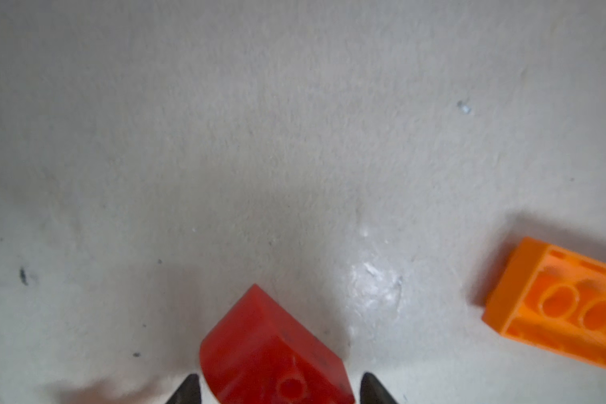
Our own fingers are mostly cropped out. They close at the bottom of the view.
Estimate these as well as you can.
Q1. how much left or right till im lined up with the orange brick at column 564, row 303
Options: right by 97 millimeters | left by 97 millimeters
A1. right by 97 millimeters

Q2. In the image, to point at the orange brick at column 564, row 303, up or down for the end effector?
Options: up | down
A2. up

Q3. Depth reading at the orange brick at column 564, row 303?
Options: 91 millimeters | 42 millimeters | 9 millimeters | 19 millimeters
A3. 91 millimeters

